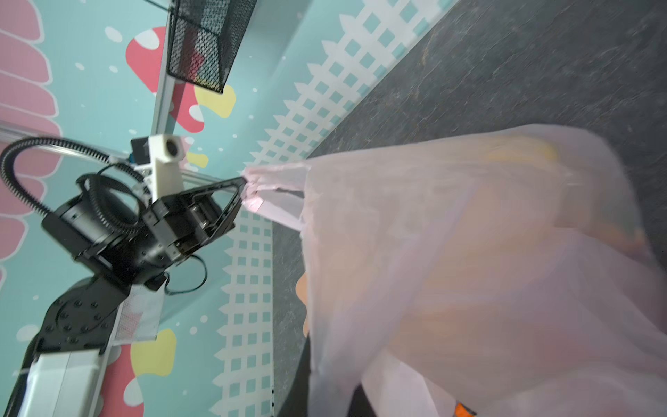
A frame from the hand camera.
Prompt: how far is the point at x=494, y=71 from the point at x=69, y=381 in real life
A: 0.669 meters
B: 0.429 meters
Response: A: 0.669 meters

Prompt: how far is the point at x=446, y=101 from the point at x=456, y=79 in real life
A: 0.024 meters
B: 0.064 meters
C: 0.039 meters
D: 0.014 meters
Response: C: 0.039 meters

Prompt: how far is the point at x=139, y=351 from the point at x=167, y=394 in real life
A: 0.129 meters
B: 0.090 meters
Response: A: 0.129 meters

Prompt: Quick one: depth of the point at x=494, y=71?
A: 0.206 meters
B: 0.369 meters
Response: B: 0.369 meters

